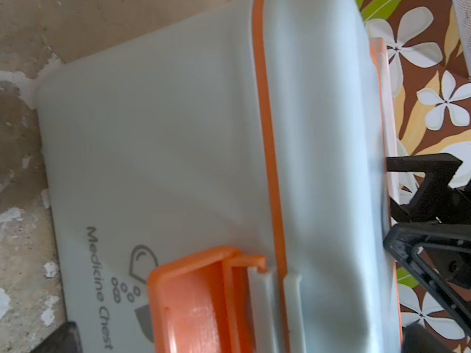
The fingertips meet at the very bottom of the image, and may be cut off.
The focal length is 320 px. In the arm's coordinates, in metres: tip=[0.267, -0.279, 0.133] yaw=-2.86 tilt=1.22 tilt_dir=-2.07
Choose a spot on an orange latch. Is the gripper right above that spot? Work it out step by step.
Orange latch: at (202, 323)
Where the gripper would land: (195, 336)
Offset right in the picture ~ 0.002 m
Offset up in the picture ~ 0.003 m
Picture right, in the arm's axes = (cos(yaw), sin(yaw)) = (cos(-2.86), sin(-2.86)) = (-0.961, -0.278)
Picture up, in the arm's axes = (-sin(yaw), cos(yaw)) = (0.278, -0.961)
Move = offset right * picture right + offset up * picture up = 0.002 * (-0.961, -0.278) + 0.003 * (0.278, -0.961) = (-0.001, -0.003) m
Goal = tip + move = (0.267, -0.279) + (-0.001, -0.003) = (0.266, -0.282) m
Length of the move = sqrt((-0.001)**2 + (-0.003)**2) = 0.003 m
Lined up (within 0.02 m)? 0.003 < 0.02, so yes
